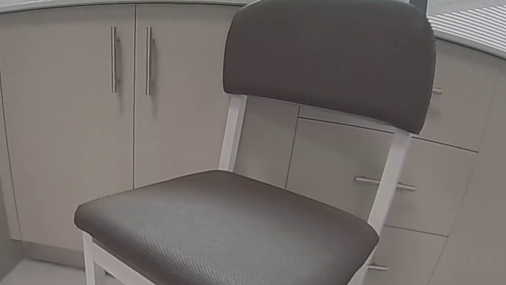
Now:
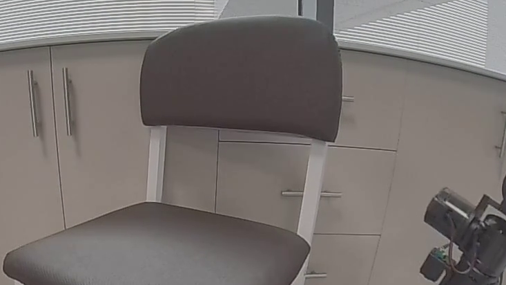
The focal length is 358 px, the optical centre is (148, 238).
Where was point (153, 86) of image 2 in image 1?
[237, 54]
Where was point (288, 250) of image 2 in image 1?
[357, 237]
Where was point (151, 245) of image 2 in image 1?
[222, 214]
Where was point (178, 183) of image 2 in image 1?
[252, 155]
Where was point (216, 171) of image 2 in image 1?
[291, 148]
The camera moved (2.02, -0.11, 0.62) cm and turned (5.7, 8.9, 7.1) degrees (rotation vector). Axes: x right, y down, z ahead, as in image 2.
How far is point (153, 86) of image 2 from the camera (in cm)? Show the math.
Same point in image 1: (237, 54)
Lens distortion: too large to triangulate
Depth by eye: about 68.3 cm
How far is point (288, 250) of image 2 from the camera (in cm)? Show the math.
Same point in image 1: (357, 237)
Lens distortion: too large to triangulate
Depth by eye: about 53.6 cm
